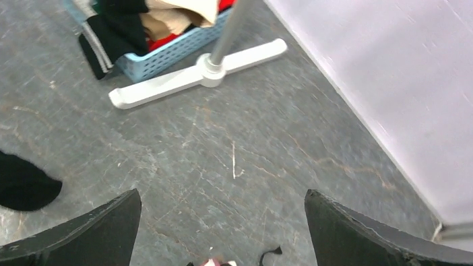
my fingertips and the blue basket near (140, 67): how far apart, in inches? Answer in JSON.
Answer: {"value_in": 14.3}
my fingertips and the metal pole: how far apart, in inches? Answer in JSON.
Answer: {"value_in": 14.9}
